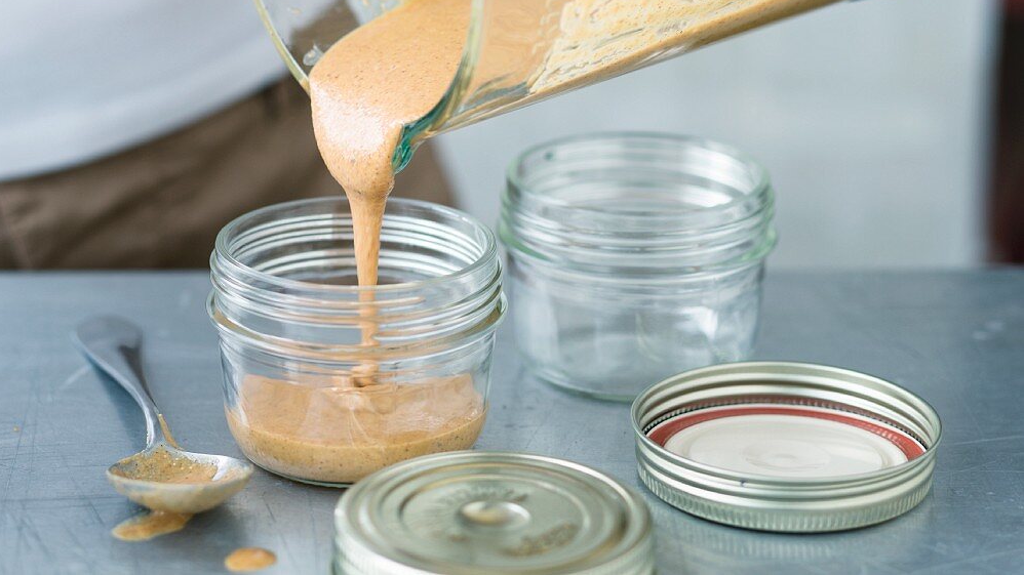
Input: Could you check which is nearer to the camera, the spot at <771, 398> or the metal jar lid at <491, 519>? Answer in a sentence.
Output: The closer one is the metal jar lid at <491, 519>.
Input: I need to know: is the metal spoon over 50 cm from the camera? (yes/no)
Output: Yes.
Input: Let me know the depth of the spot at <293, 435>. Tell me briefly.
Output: 64 cm.
